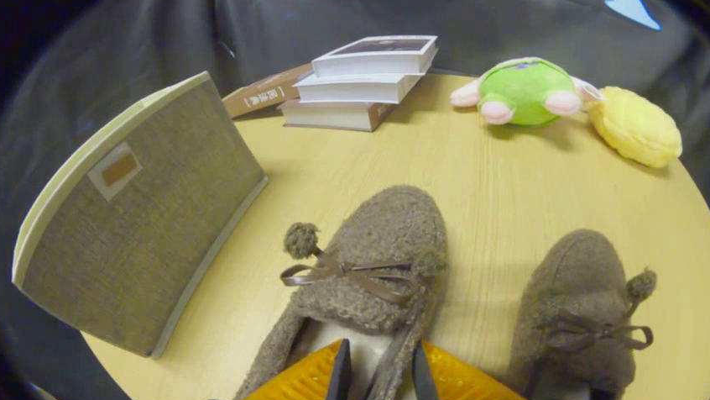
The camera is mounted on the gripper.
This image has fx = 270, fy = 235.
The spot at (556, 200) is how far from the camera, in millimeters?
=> 236 mm
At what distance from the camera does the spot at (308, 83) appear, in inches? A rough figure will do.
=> 15 in
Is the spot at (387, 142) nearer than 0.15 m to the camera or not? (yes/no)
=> No
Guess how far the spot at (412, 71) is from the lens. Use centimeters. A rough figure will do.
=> 35 cm
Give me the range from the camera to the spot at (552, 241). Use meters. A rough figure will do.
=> 0.20 m
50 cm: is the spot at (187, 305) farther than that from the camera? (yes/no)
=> No
